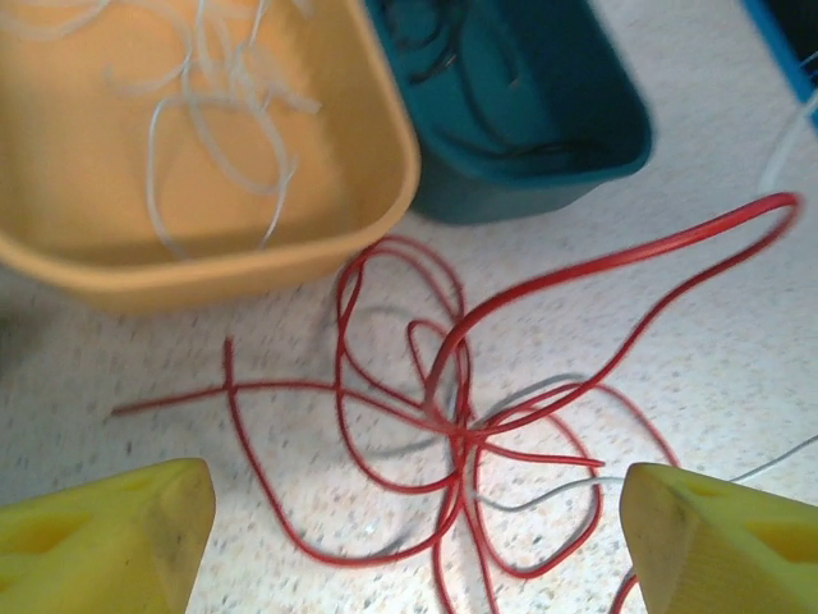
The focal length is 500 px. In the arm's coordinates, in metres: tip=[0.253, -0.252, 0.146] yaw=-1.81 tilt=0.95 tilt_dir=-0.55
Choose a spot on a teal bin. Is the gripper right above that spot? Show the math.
Teal bin: at (524, 102)
Going straight down, the gripper lands at: (289, 505)
Gap right in the picture ≈ 0.134 m
Gap up in the picture ≈ 0.265 m
Picture right, in the arm's axes = (cos(yaw), sin(yaw)) = (cos(-1.81), sin(-1.81)) = (-0.237, -0.972)
Picture up, in the arm's axes = (-sin(yaw), cos(yaw)) = (0.972, -0.237)
Move = gap right × picture right + gap up × picture up = 0.134 × (-0.237, -0.972) + 0.265 × (0.972, -0.237) = (0.226, -0.193) m
Target = tip + move = (0.253, -0.252) + (0.226, -0.193) = (0.479, -0.445) m
Distance to move = √(0.226² + (-0.193)²) = 0.297 m
Lined up (within 0.02 m)? 0.297 ≥ 0.02, so no
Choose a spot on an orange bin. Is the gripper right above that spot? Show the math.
Orange bin: at (74, 223)
Going straight down, the gripper lands at: (289, 505)
Gap right in the picture ≈ -0.105 m
Gap up in the picture ≈ 0.109 m
Picture right, in the arm's axes = (cos(yaw), sin(yaw)) = (cos(-1.81), sin(-1.81)) = (-0.237, -0.972)
Picture up, in the arm's axes = (-sin(yaw), cos(yaw)) = (0.972, -0.237)
Move = gap right × picture right + gap up × picture up = -0.105 × (-0.237, -0.972) + 0.109 × (0.972, -0.237) = (0.131, 0.076) m
Target = tip + move = (0.253, -0.252) + (0.131, 0.076) = (0.384, -0.176) m
Distance to move = √(0.131² + 0.076²) = 0.151 m
Lined up (within 0.02 m)? 0.151 ≥ 0.02, so no
